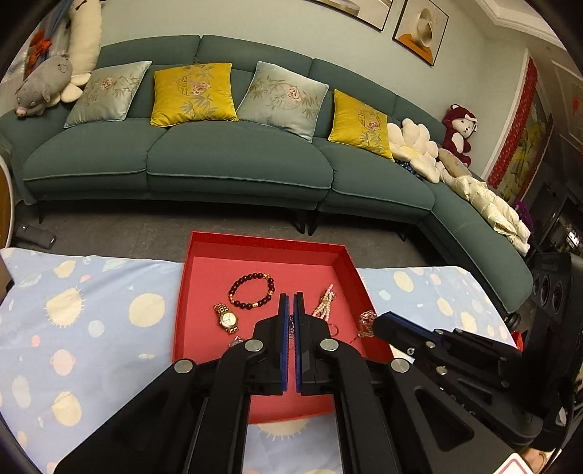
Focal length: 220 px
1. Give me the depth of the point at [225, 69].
89.0 cm
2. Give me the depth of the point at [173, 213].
95.3 cm
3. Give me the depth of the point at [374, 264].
109.0 cm
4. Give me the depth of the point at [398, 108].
135.5 cm
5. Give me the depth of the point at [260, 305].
29.3 cm
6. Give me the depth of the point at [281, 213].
118.6 cm
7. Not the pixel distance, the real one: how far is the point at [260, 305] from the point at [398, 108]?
175.7 cm
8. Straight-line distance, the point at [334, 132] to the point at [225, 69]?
70.0 cm
